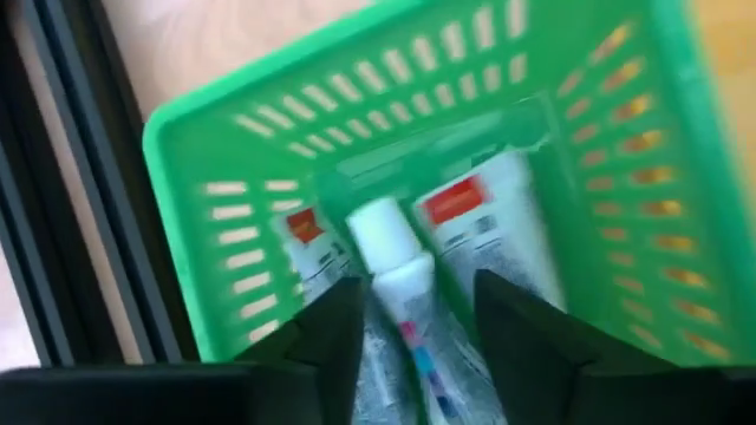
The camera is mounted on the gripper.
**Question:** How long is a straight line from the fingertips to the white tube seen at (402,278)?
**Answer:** 0.3 inches.

